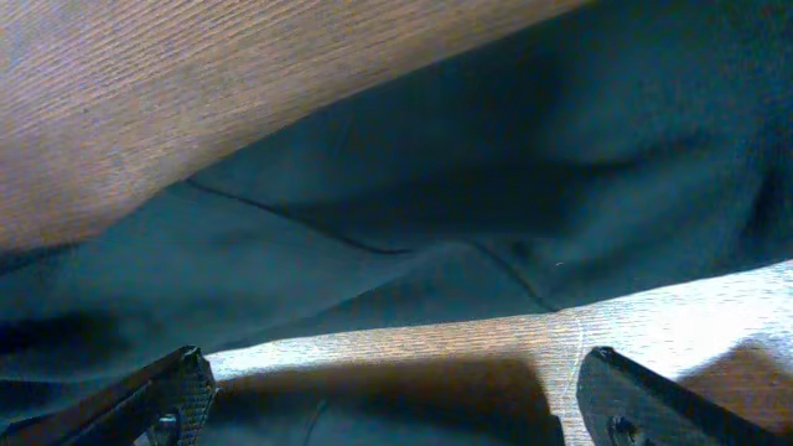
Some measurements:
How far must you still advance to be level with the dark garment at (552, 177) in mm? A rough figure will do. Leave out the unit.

56

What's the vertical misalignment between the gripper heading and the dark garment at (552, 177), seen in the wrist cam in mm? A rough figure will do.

up by 29

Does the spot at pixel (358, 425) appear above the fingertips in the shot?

no

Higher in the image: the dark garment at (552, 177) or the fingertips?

the dark garment at (552, 177)

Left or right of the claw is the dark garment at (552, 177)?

right

